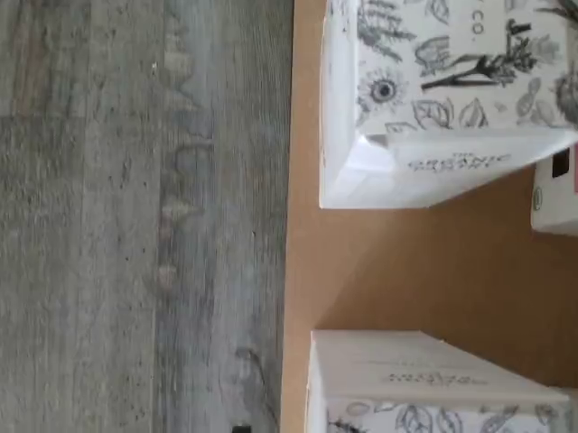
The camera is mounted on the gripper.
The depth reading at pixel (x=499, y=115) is 14 centimetres.
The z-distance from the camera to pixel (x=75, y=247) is 39 centimetres.
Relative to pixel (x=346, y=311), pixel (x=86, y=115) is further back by 7 centimetres.
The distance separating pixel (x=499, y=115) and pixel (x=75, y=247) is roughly 33 centimetres.
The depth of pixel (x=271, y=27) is 41 centimetres.
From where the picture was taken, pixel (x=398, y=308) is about 32 centimetres away.
